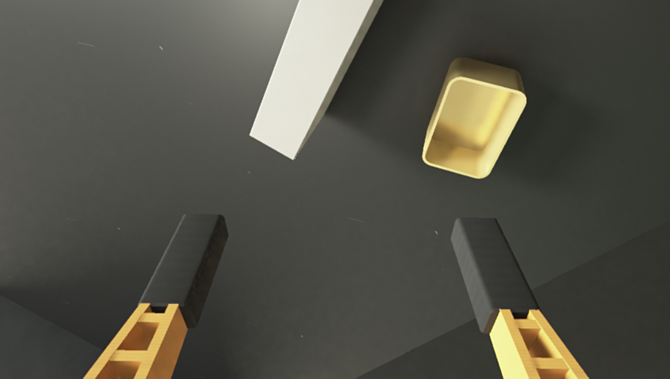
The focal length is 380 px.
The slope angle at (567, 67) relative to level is 0°.
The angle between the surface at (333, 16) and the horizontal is 0°.
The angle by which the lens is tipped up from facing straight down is 41°.
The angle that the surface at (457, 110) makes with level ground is 0°.
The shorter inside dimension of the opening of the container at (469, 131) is 0.055 m.
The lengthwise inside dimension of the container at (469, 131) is 0.079 m.
